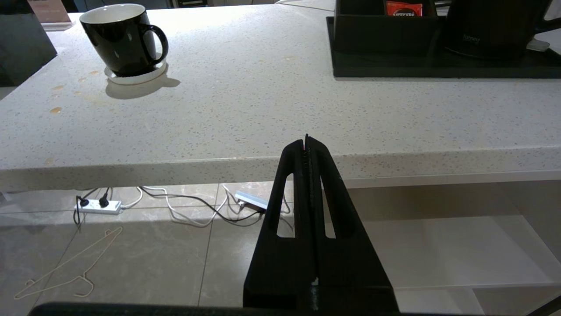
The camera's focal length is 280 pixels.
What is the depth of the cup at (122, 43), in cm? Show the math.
Actual span: about 10.0 cm
Endpoints: (99, 56), (158, 26)
Apparent span = sqrt((158 - 99)^2 + (56 - 26)^2) = 66 px
Distance from the camera = focal length * actual span / apparent span = 280 * 10.0 / 66 = 42.4 cm
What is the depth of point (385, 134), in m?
0.33
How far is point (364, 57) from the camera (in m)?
0.47
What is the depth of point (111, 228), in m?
1.25
